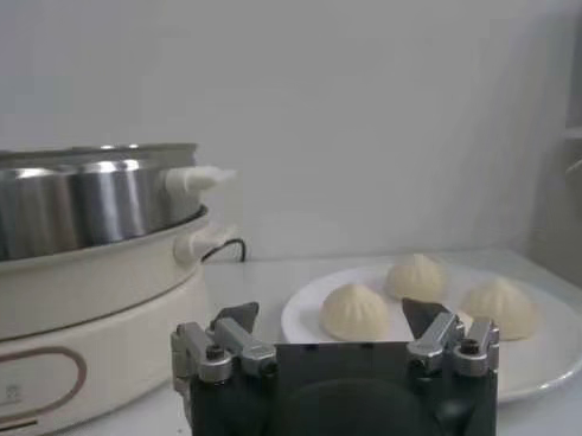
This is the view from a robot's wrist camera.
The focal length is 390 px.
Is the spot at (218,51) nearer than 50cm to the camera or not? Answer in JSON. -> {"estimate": false}
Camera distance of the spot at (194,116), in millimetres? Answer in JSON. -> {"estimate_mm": 686}
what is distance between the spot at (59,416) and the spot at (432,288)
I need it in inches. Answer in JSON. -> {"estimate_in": 16.0}
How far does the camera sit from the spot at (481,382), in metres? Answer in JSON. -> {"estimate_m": 0.138}
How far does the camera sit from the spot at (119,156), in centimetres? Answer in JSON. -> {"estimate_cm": 31.0}
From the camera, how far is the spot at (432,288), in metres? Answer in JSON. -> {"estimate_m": 0.489}
